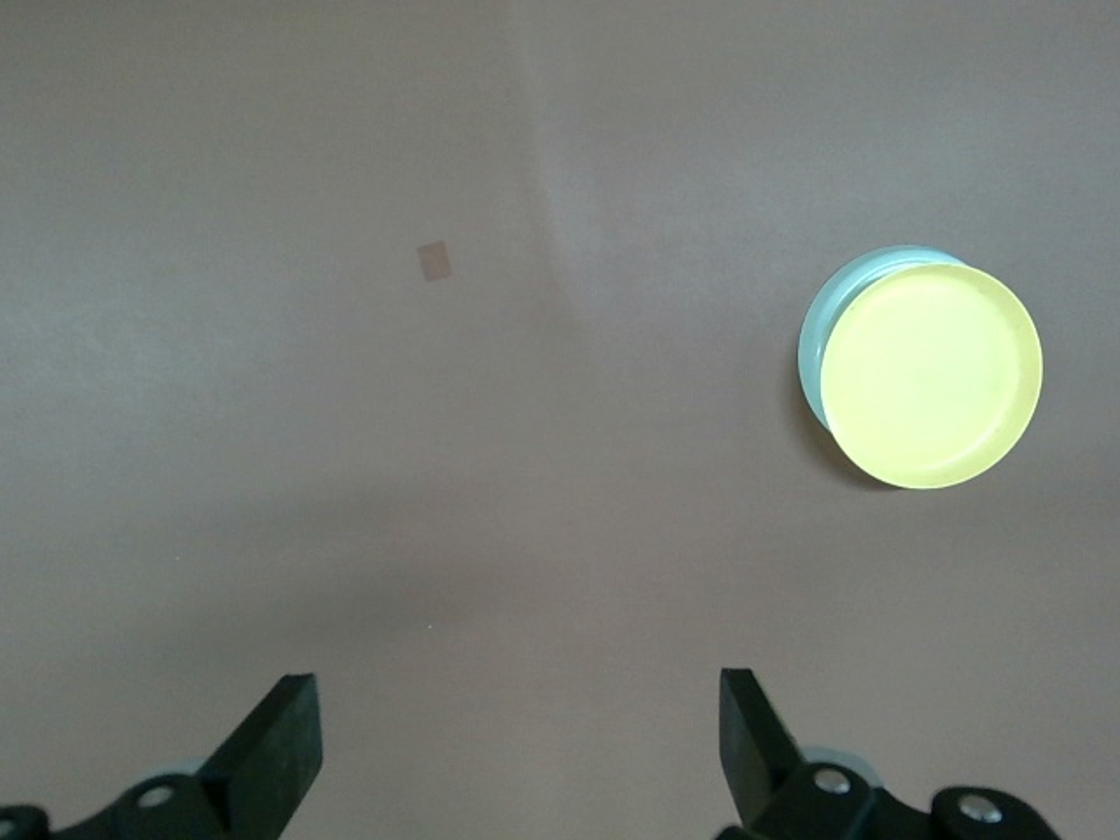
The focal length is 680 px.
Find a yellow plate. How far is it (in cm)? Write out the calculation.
Location: (931, 368)
Opposite edges: (931, 265), (931, 487)
Span in the image = 487 − 265 = 222 px
True span ≈ 18.3 cm
Distance from the camera = focal length × true span / span in the image = 680 × 18.3 / 222 = 56.1 cm
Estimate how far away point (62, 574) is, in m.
0.59
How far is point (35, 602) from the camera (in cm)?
59.3
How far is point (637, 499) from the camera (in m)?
0.59
